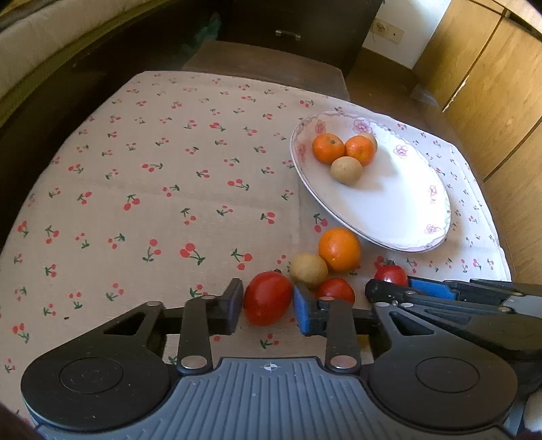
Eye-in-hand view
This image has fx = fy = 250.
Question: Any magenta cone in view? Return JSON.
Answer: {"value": false}

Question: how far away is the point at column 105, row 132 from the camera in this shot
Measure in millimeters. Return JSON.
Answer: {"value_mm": 216}

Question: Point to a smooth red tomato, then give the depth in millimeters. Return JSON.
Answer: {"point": [267, 298], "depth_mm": 137}

